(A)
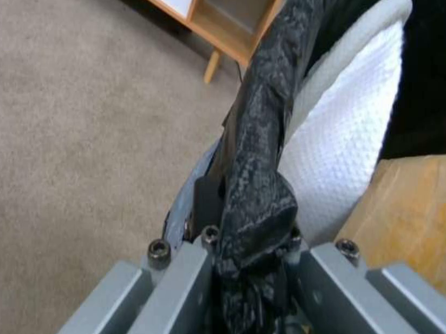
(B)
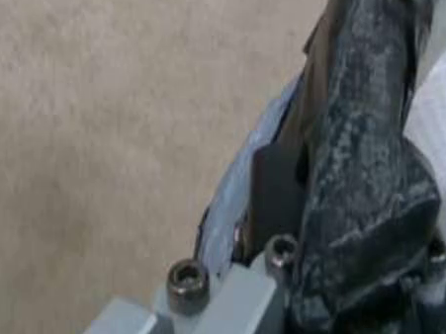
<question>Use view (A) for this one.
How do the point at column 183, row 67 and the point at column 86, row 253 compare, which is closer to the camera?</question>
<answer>The point at column 86, row 253</answer>
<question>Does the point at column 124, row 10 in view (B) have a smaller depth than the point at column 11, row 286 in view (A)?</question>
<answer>Nope</answer>
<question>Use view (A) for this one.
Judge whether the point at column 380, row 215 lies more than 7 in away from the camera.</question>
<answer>Nope</answer>
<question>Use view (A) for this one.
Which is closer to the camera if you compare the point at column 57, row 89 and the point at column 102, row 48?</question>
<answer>The point at column 57, row 89</answer>
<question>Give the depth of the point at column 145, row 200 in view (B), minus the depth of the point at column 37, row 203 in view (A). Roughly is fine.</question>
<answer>6 in</answer>
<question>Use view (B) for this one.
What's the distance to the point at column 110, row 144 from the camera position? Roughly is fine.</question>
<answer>29 in</answer>
